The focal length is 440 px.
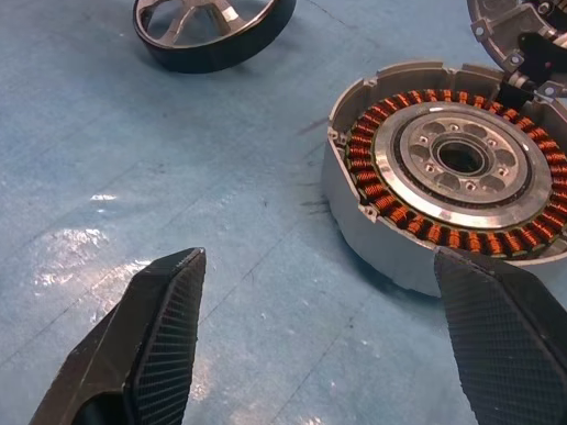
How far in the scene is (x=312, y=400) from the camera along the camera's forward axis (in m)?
0.13

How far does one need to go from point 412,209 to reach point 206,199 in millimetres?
79

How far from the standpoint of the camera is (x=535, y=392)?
0.217 feet

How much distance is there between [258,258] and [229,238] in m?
0.01

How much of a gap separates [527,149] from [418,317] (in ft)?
0.24

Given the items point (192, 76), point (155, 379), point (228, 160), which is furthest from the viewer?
point (192, 76)

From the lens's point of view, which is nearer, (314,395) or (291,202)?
(314,395)

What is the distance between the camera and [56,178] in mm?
177

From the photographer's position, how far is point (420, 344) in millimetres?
141

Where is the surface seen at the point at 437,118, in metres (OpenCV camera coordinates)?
(0.059, -0.036, 0.164)

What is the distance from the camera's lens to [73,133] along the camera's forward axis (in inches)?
7.53

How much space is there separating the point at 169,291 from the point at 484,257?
0.06m

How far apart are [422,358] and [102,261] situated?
0.381 ft

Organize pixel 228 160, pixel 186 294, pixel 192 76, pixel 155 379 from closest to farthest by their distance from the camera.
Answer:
pixel 155 379
pixel 186 294
pixel 228 160
pixel 192 76

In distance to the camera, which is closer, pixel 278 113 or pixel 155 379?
pixel 155 379

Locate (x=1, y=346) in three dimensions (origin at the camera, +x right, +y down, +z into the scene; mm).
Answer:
(-93, 44, 138)

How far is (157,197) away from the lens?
17.1cm

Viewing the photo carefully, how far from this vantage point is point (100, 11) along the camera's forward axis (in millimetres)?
247

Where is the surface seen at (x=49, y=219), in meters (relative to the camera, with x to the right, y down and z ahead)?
(-0.092, 0.003, 0.166)

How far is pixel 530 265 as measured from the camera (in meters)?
0.12

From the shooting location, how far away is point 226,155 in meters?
0.18

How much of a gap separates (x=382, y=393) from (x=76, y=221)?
0.419 ft

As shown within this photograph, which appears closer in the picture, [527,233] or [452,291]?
[452,291]
